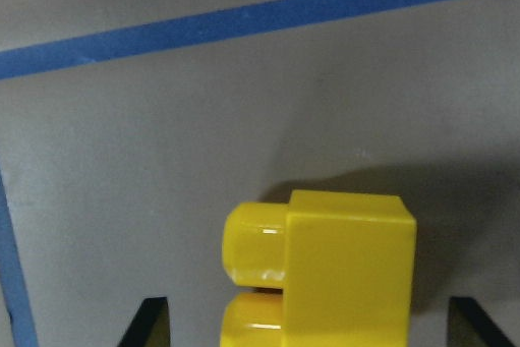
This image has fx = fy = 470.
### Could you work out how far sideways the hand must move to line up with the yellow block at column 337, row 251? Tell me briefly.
6mm to the right, approximately.

